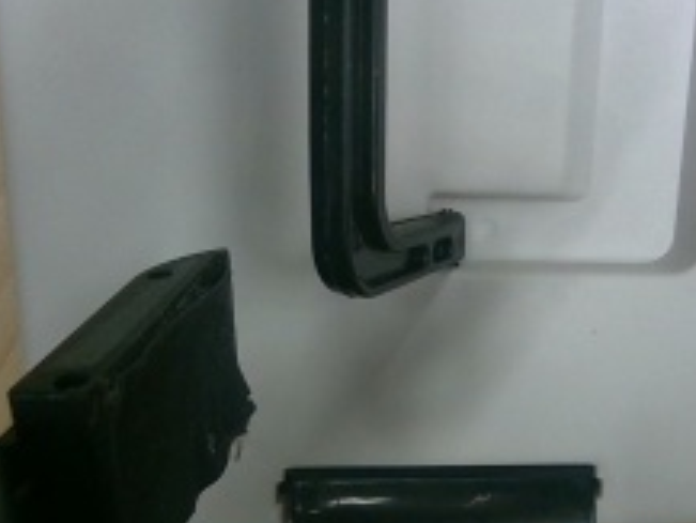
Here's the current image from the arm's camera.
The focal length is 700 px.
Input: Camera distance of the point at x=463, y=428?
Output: I'd say 14.9 cm.
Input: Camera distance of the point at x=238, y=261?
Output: I'd say 14.4 cm.
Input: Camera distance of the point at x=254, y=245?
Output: I'd say 14.3 cm.
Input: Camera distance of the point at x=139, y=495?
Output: I'd say 7.4 cm.
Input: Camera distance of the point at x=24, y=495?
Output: I'd say 7.0 cm.
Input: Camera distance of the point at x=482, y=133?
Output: I'd say 14.1 cm.
